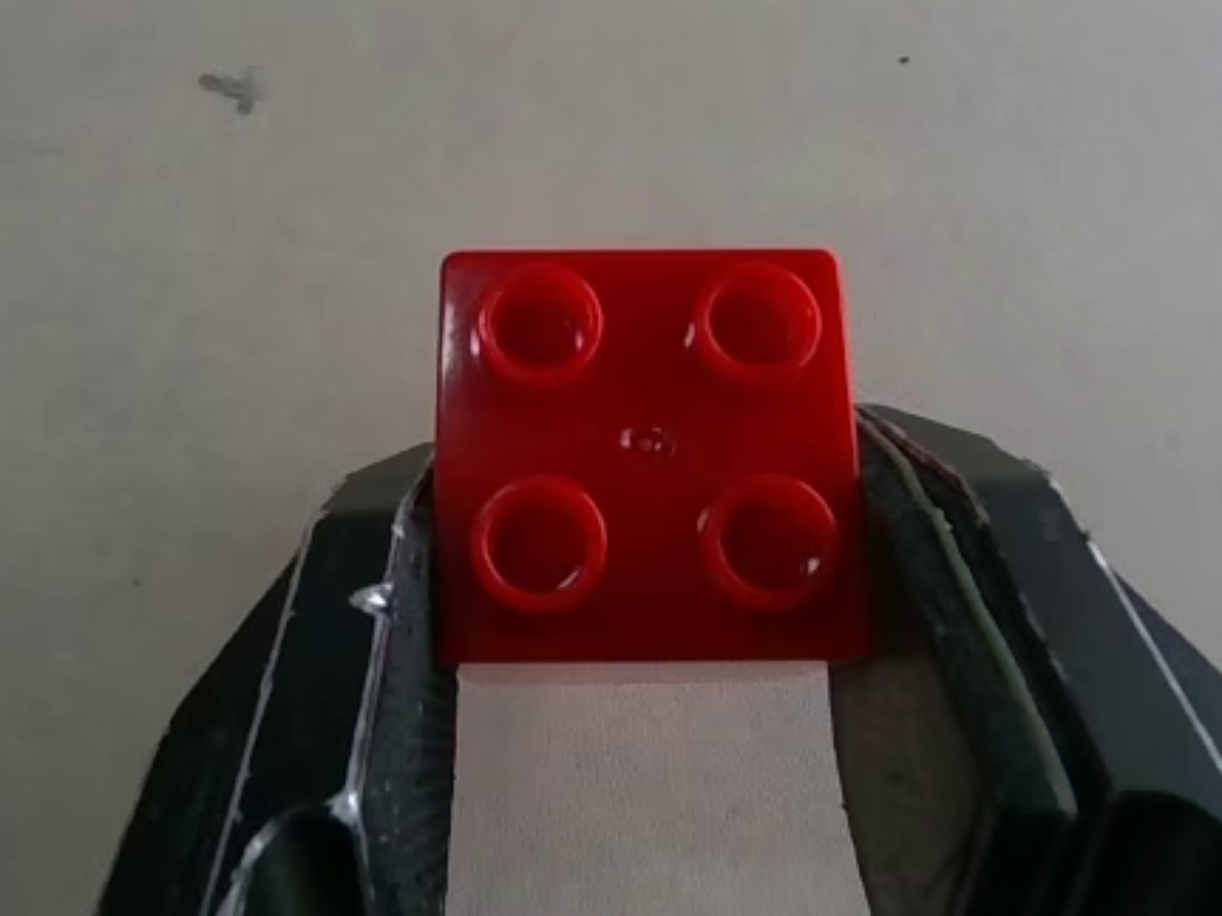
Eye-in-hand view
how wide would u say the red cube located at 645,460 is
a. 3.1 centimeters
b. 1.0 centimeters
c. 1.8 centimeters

a. 3.1 centimeters

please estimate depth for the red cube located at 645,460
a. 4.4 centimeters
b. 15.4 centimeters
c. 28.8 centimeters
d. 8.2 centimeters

d. 8.2 centimeters

